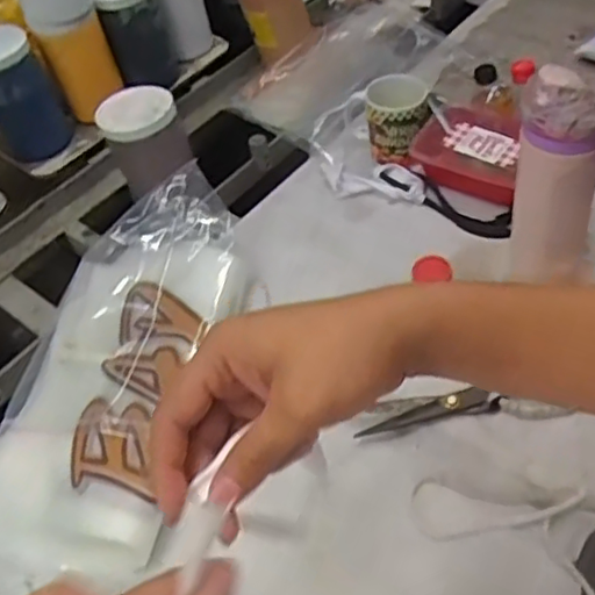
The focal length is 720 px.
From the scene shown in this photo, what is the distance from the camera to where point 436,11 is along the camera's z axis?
47.40 inches

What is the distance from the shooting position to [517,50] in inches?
42.31

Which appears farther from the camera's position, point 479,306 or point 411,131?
point 411,131

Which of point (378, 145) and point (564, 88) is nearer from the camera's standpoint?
point (564, 88)

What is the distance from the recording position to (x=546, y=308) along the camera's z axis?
346 millimetres

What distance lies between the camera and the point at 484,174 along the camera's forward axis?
33.51 inches

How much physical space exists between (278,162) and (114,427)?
0.446m

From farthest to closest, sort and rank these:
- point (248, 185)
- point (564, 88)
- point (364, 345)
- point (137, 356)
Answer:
1. point (248, 185)
2. point (137, 356)
3. point (564, 88)
4. point (364, 345)

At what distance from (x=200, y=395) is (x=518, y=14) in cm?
103.5

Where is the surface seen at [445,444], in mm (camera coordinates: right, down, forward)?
(146, 143, 701)

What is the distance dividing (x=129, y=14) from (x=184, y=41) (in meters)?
0.133

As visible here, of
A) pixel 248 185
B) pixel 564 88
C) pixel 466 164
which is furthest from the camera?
pixel 248 185

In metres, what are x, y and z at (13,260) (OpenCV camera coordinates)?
(-0.374, -0.050, 0.983)

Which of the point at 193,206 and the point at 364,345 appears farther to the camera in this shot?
the point at 193,206

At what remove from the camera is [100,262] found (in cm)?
88.3

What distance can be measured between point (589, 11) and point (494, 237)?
57.4 centimetres

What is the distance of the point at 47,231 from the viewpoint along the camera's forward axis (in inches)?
39.71

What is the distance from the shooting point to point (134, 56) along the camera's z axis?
42.71 inches

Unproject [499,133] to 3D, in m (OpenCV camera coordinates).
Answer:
(0.255, -0.208, 0.878)

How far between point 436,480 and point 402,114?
1.513 feet

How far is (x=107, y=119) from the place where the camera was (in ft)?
2.825

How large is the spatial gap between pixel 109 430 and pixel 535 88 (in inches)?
20.02

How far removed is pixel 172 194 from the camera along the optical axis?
85.5cm
